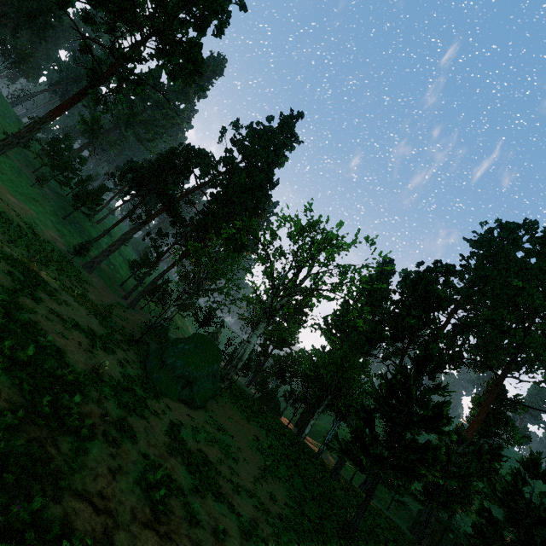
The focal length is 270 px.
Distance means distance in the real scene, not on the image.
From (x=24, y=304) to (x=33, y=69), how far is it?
8810 cm

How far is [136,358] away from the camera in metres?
21.4

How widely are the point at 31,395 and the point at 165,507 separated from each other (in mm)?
5573

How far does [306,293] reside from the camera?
26672 mm

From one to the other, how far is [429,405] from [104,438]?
18799 millimetres

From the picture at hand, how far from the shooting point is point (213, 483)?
13023 millimetres

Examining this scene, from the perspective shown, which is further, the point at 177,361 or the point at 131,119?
the point at 131,119

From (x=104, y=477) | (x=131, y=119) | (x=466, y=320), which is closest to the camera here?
(x=104, y=477)

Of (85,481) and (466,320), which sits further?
(466,320)

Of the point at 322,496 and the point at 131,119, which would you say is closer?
the point at 322,496

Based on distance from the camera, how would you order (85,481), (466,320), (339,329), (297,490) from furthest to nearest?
(339,329) > (466,320) > (297,490) > (85,481)

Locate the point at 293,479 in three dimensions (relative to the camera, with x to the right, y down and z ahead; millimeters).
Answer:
(1445, 14908, 19672)

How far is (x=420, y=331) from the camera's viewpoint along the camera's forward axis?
95.6ft

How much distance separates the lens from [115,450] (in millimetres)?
9453

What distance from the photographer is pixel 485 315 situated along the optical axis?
36.8 m

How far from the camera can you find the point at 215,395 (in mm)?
24656

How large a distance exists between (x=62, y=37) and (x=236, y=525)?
113760 mm

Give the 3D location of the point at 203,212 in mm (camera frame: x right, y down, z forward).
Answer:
(-11859, -10404, 46562)

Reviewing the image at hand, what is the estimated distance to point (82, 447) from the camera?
8.34 m

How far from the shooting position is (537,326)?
42031mm

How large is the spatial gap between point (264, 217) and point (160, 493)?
4082 cm

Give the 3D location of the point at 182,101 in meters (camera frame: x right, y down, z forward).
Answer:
(-25.31, -47.90, 76.06)

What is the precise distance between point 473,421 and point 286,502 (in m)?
32.6
